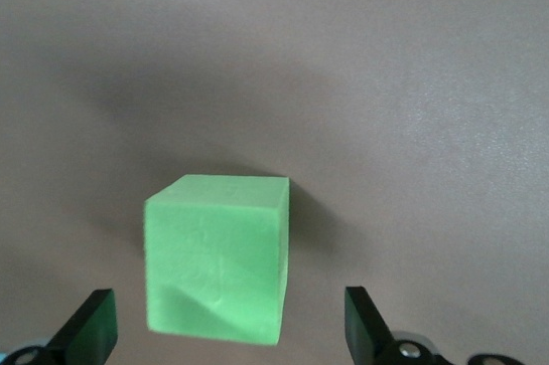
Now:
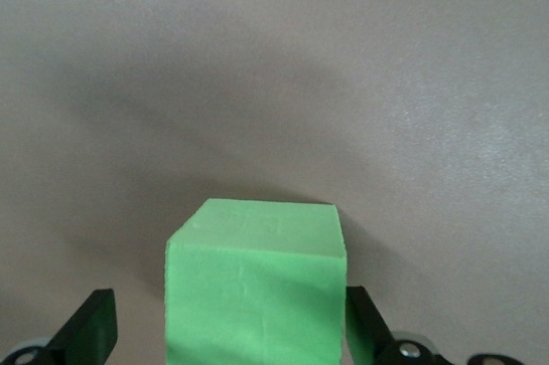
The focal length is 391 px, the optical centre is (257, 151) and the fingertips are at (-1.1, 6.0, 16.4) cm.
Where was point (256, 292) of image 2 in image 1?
[213, 236]
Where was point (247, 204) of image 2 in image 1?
[215, 177]
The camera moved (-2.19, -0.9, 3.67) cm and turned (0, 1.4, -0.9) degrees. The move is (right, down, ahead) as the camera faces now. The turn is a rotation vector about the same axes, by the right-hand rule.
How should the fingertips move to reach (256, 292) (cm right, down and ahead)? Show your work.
In image 1: (213, 236)
Lens distortion: small
Without the rotation = (213, 236) rotated by (0, -1.4, 0.9) degrees = (202, 235)
Disparity in y = 235 - 292 = -57 px
Pixels from centre = 235 - 151 = 84 px
Depth = (focal length × move down - pixels from centre × move ahead) / disparity = (391 × (-0.9) - 84 × 3.67) / (-57) = (-351.9 - 308.28) / (-57) = -660.18 / (-57) = 11.6 cm
Right of the camera = (x - centre x) × depth / focal length = (256 - 257) × 11.6 / 391 = 0.0 cm
Down from the camera = (y - centre y) × depth / focal length = (292 - 151) × 11.6 / 391 = 4.2 cm
From the fingertips = (right, down, depth) - fingertips = (0.0, 4.2, 11.6) - (-1.1, 6.0, 16.4) = (1.1, -1.8, -4.8) cm
Between the fingers? no
